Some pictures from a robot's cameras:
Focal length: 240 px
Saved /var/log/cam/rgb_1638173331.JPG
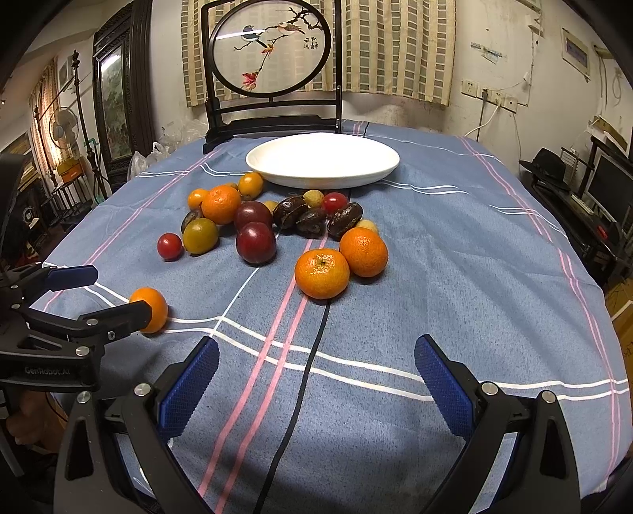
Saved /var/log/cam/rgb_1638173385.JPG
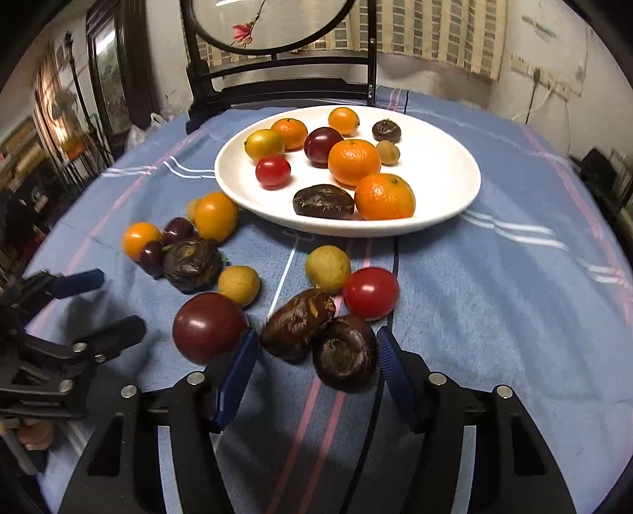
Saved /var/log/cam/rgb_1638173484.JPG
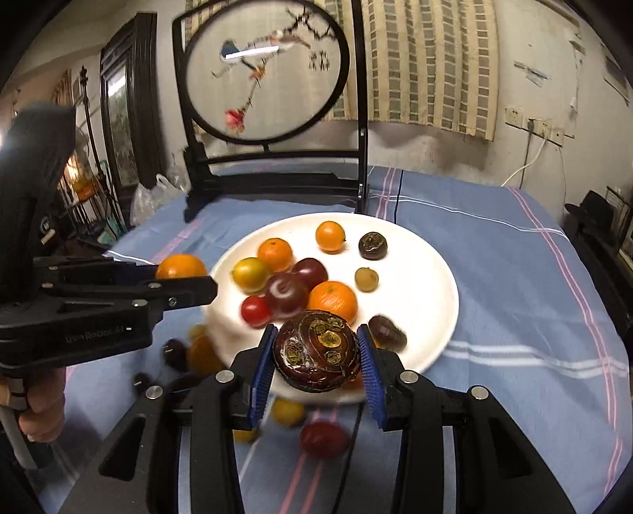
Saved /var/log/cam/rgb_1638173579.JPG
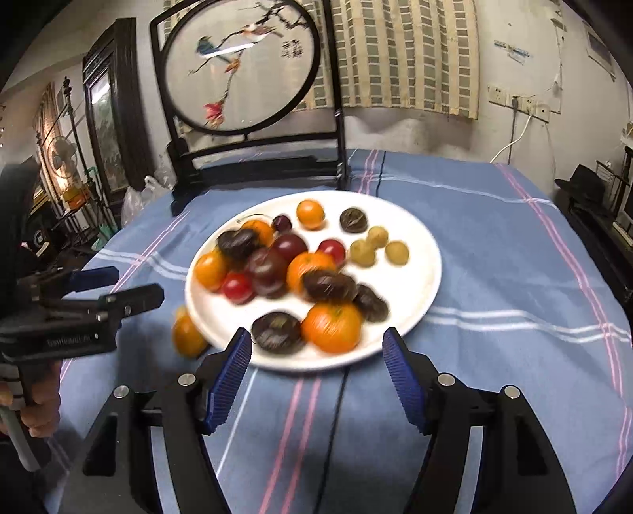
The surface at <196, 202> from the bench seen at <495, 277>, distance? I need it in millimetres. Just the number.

528

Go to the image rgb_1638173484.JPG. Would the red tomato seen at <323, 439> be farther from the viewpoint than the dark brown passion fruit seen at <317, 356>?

Yes

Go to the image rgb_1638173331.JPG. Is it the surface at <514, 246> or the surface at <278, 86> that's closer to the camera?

surface at <514, 246>

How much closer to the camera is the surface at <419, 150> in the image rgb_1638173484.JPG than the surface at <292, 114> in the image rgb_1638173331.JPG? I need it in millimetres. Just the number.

222

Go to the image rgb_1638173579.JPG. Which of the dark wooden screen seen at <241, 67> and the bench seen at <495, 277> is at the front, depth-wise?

bench

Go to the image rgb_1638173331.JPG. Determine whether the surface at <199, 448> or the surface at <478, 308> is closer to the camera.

surface at <199, 448>

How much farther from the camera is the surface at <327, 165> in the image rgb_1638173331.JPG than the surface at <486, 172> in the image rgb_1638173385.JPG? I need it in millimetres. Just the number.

162

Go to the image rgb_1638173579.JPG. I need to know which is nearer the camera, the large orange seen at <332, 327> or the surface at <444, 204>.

large orange seen at <332, 327>

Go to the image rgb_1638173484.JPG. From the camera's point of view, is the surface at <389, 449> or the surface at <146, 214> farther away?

surface at <146, 214>

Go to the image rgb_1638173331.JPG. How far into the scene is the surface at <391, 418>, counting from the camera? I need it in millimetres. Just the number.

120

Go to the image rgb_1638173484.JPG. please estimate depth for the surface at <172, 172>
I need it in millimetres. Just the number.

1325

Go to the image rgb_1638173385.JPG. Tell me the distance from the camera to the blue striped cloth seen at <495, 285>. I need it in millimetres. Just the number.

141

